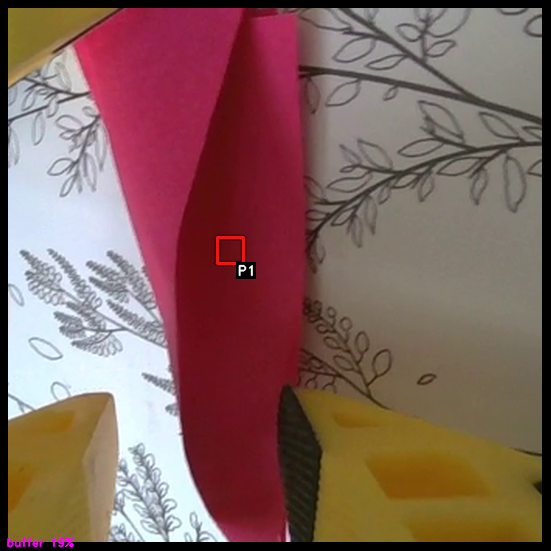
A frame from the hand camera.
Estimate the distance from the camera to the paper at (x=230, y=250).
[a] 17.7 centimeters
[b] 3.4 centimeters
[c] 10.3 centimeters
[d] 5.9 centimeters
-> c
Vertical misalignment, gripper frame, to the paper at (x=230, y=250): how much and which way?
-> 1.8 centimeters up.
